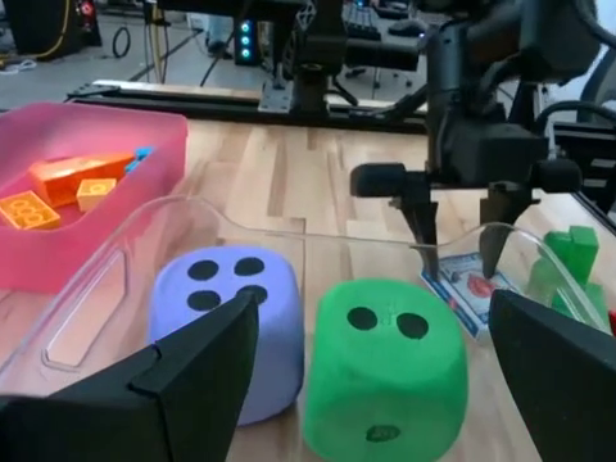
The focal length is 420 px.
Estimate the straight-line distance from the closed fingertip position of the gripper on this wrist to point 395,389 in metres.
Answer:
0.097

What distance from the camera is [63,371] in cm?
28.9

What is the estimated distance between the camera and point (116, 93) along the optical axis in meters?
0.722

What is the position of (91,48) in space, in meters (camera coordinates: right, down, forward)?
(-2.224, -1.889, 4.468)

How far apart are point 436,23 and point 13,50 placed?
4639 millimetres

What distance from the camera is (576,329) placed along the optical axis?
7.6 cm

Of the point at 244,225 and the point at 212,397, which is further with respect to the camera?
the point at 244,225

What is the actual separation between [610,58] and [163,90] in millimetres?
1752

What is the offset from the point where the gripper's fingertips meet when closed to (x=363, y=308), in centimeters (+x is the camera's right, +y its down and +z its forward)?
(1.1, 2.1, 11.2)

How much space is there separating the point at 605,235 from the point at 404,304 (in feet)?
1.273

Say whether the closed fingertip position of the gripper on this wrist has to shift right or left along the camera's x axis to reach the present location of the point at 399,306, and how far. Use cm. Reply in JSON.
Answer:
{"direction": "right", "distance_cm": 3.1}

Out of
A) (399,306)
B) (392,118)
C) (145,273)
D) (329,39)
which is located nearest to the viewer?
(399,306)

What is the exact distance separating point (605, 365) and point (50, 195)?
49.1cm

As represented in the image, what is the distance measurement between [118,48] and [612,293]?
503.9 cm

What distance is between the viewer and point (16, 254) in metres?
0.320

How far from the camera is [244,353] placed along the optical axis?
94mm

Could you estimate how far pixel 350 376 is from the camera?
0.625 feet

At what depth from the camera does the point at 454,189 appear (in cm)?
32.4

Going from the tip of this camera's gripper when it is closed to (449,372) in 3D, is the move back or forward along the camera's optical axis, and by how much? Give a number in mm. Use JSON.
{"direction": "forward", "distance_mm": 84}

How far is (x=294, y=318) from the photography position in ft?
0.761

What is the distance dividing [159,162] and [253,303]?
38.6 centimetres

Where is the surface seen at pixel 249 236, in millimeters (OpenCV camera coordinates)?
(-58, 6, 429)

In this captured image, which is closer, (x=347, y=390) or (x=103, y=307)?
(x=347, y=390)

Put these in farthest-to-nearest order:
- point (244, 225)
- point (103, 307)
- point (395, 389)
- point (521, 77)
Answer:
point (244, 225) → point (103, 307) → point (521, 77) → point (395, 389)

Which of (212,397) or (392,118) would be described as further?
(392,118)

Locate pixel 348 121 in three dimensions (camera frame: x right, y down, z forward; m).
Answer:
(0.069, -0.184, 0.698)

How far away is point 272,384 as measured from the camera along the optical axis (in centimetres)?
23.5
